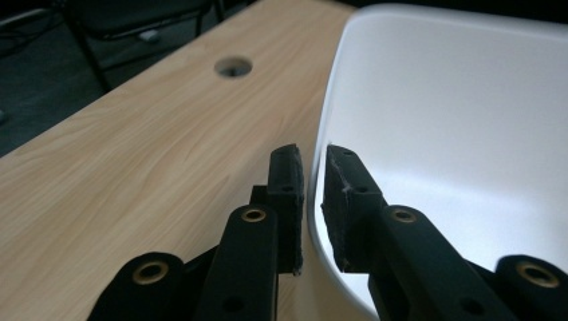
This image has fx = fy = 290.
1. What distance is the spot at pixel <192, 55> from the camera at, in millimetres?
394 millimetres
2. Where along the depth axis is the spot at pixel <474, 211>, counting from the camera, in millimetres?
247 millimetres
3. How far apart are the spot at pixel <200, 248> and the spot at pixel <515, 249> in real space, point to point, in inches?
9.9 inches
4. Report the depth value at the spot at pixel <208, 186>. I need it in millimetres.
265 millimetres
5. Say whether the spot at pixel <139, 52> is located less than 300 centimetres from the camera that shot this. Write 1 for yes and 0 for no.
1
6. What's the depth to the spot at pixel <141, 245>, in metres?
0.229 metres
